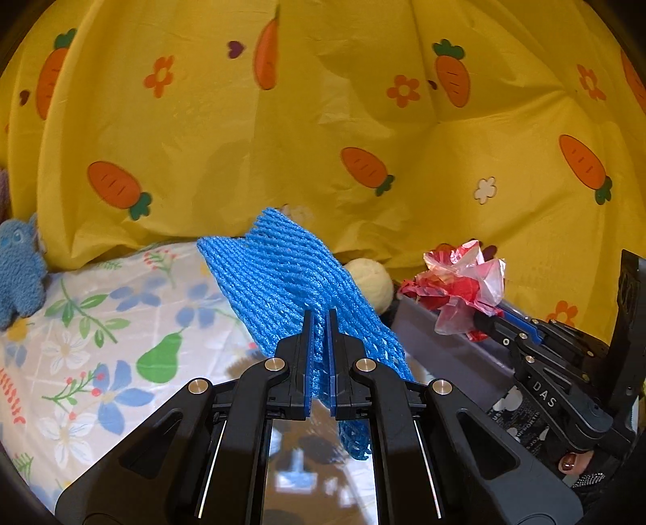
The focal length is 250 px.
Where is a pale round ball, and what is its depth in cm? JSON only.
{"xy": [368, 274], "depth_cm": 51.8}
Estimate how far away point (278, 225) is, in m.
0.165
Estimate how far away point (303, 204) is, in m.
0.510
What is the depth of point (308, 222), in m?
0.532
